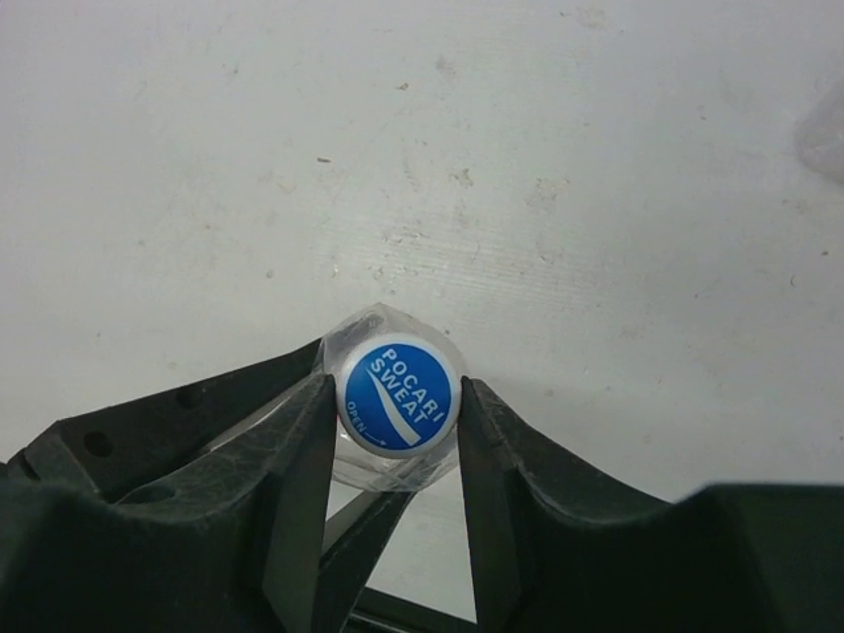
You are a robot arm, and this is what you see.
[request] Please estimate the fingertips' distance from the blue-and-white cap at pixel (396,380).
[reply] Approx. 1.6 cm
